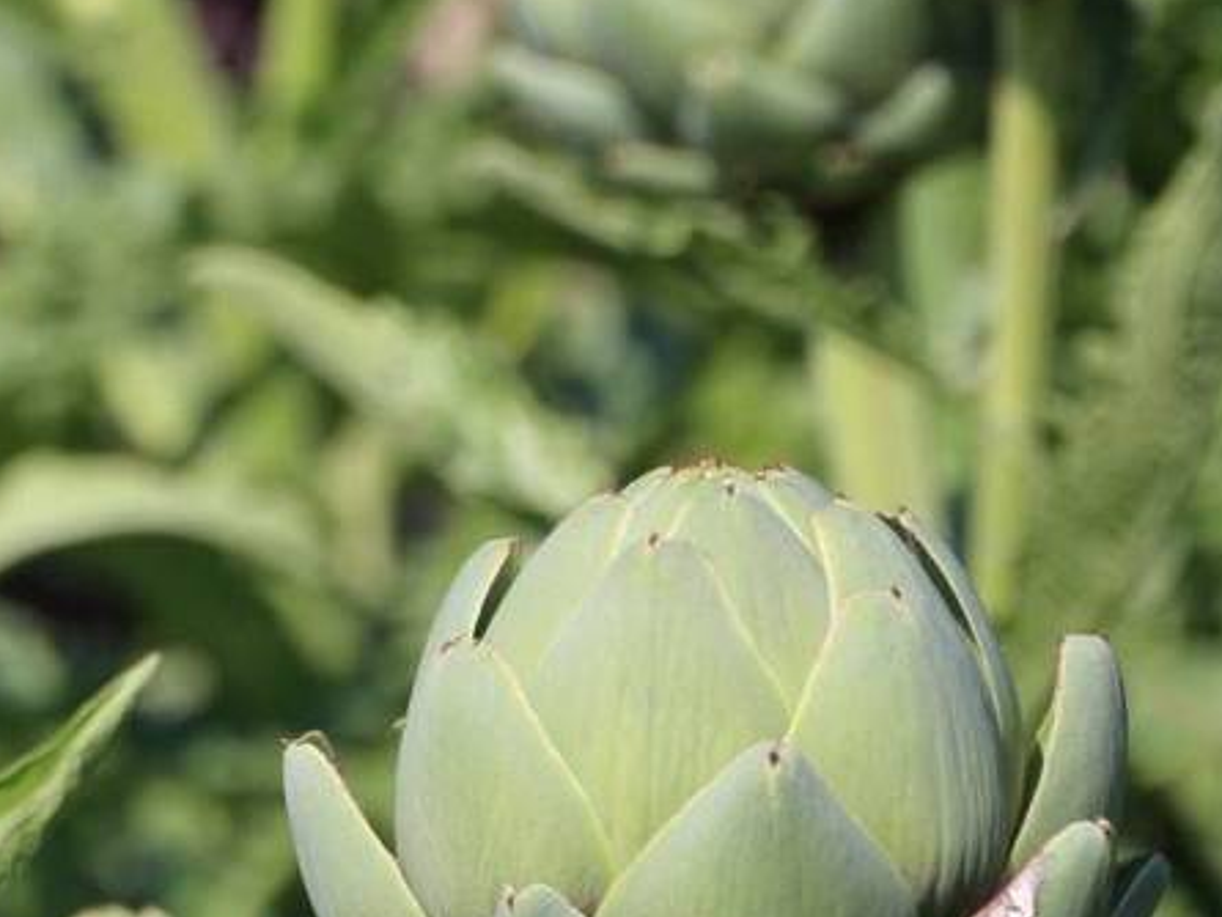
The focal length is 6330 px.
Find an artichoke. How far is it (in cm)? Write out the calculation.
Pixel: (729, 852)
Edge pixels: (303, 863), (1157, 863)
Apparent size = 1157 − 303 = 854 px
True size ≈ 9.3 cm
Distance from the camera = focal length × true size / apparent size = 6330 × 9.3 / 854 = 68.9 cm
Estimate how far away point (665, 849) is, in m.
0.68
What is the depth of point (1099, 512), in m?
1.04
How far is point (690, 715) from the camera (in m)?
0.69
